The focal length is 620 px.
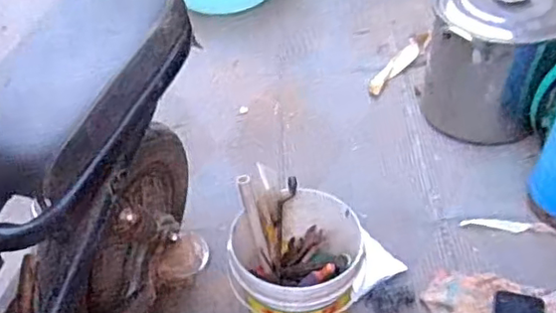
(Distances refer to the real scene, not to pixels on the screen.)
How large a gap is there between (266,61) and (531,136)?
662 millimetres

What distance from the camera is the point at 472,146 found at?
133.2 centimetres

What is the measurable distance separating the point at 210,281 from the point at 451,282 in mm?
408

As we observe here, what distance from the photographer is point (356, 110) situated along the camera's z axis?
4.802 feet

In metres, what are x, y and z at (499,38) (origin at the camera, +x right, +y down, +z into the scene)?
(0.426, -0.222, 1.267)

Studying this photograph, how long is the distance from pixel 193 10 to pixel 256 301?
0.989 metres

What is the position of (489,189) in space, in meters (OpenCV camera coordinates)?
(0.424, 0.071, 1.274)

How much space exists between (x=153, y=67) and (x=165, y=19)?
5.7 cm

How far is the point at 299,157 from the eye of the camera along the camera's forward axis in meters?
1.360

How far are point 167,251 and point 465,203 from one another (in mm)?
619

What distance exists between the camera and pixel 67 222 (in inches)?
25.43

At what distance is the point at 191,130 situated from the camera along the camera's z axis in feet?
4.671

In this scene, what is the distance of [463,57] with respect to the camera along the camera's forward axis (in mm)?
1301

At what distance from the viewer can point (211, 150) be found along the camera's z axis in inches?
54.20

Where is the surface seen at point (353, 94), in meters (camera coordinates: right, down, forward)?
(0.175, -0.140, 1.510)

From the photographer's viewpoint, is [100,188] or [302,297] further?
[302,297]

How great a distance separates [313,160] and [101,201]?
733 mm

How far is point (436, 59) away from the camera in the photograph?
1.349 meters

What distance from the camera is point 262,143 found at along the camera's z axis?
55.20 inches
